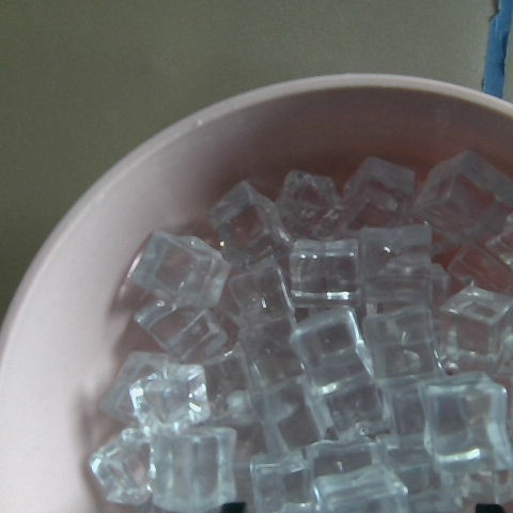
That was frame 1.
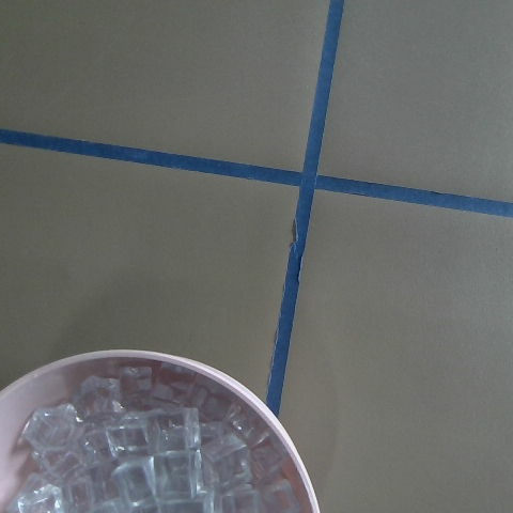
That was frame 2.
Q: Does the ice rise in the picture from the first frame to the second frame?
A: no
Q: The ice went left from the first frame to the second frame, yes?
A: yes
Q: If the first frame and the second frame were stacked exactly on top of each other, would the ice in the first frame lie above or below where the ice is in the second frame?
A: above
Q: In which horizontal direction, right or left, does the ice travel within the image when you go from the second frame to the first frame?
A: right
